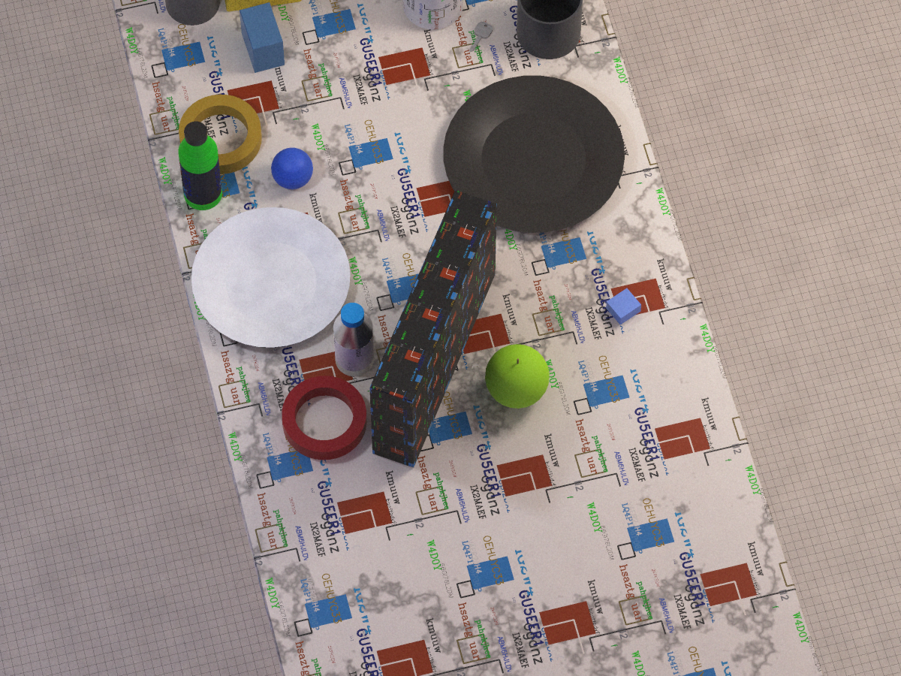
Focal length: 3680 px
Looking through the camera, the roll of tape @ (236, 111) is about 5.0 meters away.
